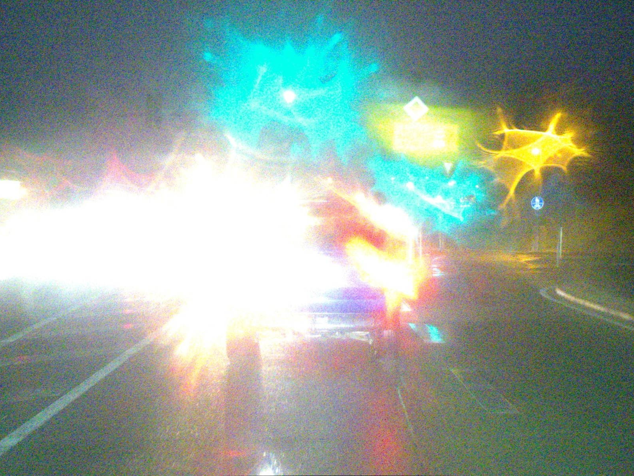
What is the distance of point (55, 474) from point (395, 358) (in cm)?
552

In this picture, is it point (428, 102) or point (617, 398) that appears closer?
point (617, 398)

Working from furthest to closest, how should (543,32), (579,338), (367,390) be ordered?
(543,32), (579,338), (367,390)

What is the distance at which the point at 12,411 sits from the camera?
10525mm

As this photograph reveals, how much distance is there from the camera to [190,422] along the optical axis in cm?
1014

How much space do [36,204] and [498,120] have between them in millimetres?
30497

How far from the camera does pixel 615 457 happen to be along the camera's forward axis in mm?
8770

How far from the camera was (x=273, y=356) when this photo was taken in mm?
13002

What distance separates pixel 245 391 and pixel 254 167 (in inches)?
84.5

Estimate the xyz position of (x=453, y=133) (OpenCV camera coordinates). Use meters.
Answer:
(4.41, -3.34, 43.70)

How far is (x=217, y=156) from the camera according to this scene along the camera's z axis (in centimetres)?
1299

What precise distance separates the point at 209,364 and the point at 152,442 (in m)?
3.90

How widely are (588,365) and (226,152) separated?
447 centimetres

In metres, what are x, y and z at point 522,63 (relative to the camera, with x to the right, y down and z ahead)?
(6.55, -5.51, 43.21)

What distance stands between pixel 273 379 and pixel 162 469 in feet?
15.7

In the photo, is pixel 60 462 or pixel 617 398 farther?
pixel 617 398

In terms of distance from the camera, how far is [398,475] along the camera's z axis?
27.1 ft

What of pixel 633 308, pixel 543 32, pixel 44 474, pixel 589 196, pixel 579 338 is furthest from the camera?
pixel 589 196

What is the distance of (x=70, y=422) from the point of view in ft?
32.3

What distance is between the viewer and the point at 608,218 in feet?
227

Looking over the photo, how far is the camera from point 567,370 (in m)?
13.3

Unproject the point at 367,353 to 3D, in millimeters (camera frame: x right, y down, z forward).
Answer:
(481, 1095, 12946)

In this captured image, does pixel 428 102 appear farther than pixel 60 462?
Yes
